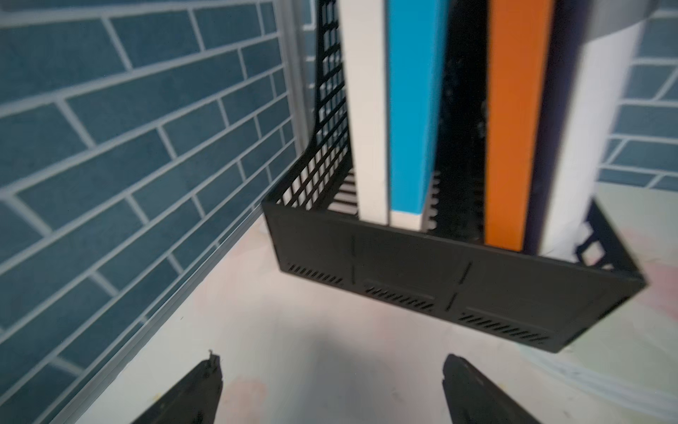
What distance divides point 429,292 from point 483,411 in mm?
128

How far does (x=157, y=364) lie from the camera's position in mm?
203

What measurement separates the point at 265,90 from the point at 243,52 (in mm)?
59

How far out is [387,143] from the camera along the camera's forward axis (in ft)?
0.467

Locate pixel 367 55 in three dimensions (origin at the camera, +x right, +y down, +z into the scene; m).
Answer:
(0.017, -0.078, 0.119)

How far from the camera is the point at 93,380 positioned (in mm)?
235

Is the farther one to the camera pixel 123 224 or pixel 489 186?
pixel 123 224

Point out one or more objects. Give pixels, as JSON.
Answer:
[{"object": "black mesh rack", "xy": [403, 264]}]

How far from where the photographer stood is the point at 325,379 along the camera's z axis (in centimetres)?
18.5

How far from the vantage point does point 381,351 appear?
197 mm

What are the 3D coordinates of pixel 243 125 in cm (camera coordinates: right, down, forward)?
(-13.3, -13.1, 34.8)

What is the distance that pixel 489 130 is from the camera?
129 millimetres

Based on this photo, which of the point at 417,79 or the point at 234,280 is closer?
the point at 417,79

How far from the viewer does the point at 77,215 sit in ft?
0.656

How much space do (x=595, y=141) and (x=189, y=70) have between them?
0.340m

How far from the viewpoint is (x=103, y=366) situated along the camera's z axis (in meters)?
0.245

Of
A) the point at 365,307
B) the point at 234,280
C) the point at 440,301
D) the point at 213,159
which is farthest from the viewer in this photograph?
the point at 213,159

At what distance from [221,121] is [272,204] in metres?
0.187
